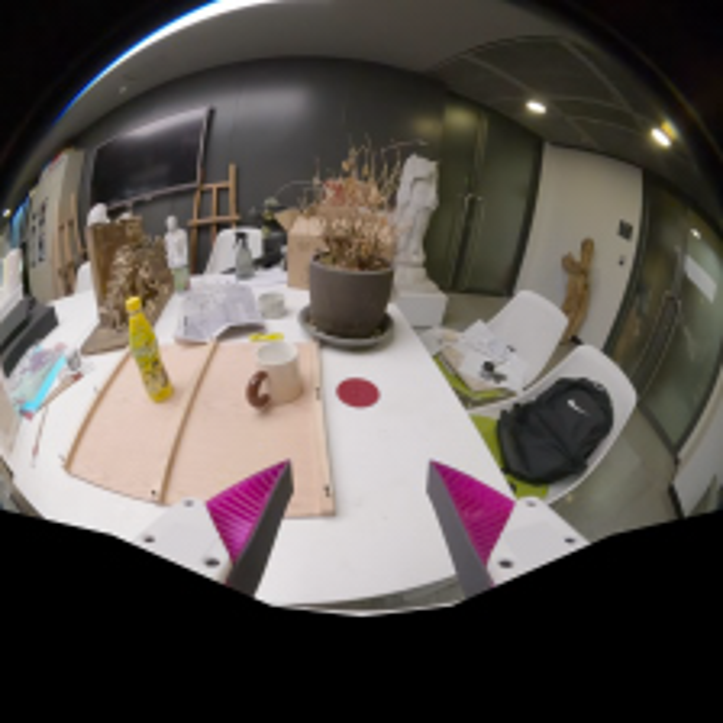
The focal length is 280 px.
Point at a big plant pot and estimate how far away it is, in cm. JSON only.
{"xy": [350, 301], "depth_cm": 66.9}
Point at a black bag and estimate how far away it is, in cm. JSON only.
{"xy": [550, 427], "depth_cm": 76.3}
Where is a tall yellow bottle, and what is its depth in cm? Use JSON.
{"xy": [146, 350], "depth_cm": 41.7}
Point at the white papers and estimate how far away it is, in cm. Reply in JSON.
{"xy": [221, 311], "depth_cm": 81.9}
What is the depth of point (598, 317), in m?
2.373
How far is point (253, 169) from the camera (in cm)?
198.7
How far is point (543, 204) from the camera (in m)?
2.854
